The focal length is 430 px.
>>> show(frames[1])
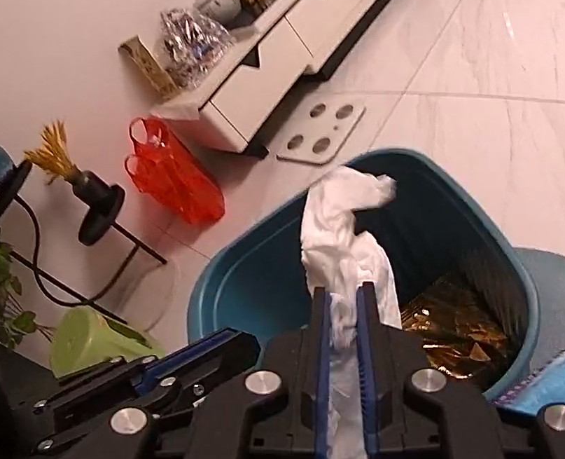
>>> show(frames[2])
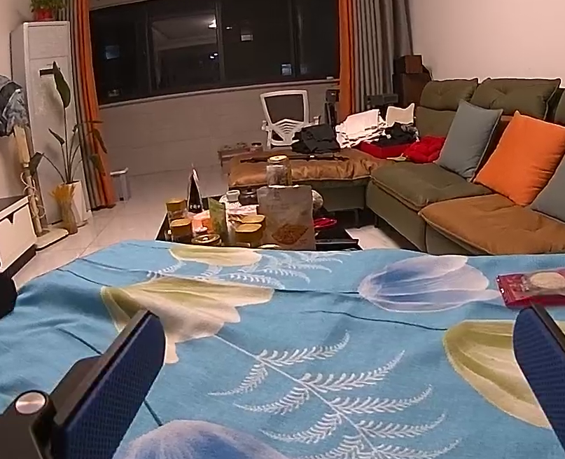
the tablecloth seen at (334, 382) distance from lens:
0.27 metres
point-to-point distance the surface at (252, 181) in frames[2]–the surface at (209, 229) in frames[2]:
0.96 metres
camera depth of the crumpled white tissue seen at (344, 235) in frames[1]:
0.14 metres
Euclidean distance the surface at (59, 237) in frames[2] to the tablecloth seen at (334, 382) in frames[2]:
3.26 metres
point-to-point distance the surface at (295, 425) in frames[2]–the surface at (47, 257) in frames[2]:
2.96 metres
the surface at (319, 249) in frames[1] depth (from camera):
0.13 metres
